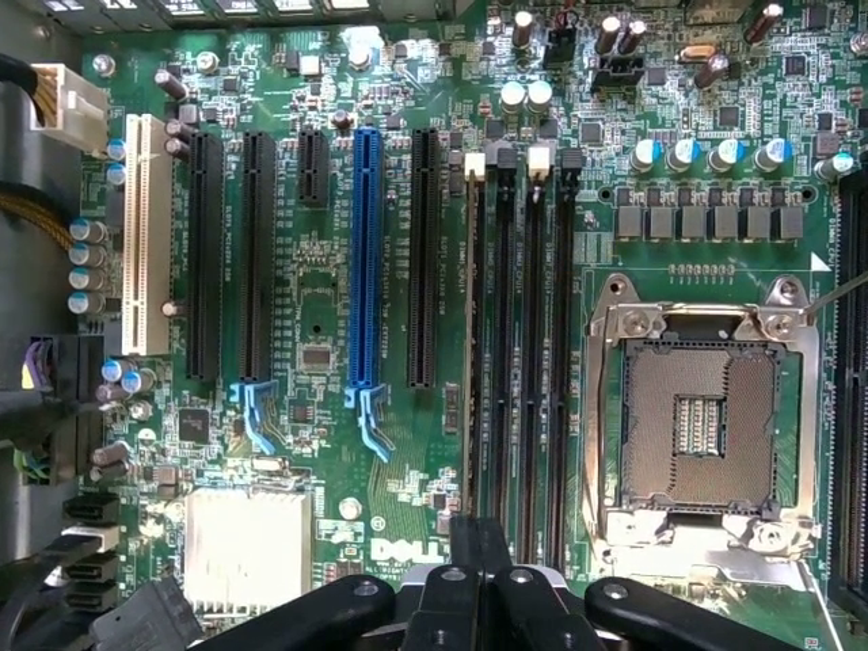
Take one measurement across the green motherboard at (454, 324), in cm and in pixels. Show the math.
Real size: about 23.8 cm
Edge pixels: (168, 324), (834, 324)
Size in the image = 834 - 168 = 666 px
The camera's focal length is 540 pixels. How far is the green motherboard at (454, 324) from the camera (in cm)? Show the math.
Distance from the camera = focal length * real size / size in the image = 540 * 23.8 / 666 = 19.3 cm
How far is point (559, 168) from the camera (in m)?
0.19
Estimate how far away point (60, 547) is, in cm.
18.9
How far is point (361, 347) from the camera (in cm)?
18.8
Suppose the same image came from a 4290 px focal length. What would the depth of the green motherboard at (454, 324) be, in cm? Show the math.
Distance from the camera = focal length * real size / size in the image = 4290 * 23.8 / 666 = 153.3 cm
